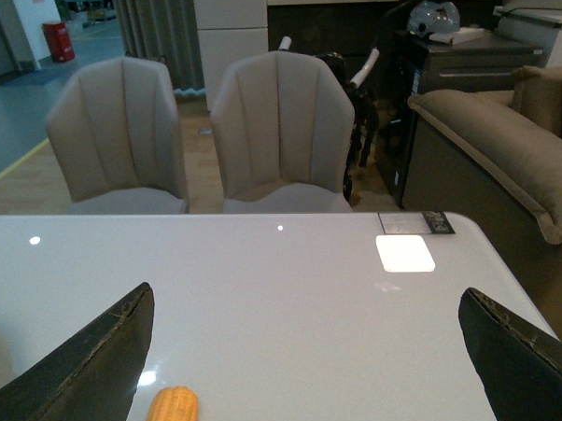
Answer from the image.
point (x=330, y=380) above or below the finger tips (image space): below
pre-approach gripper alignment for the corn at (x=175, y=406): left: 11.1 cm and down: 28.8 cm
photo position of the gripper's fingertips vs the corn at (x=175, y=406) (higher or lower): higher
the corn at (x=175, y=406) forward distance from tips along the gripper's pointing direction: 15.2 cm
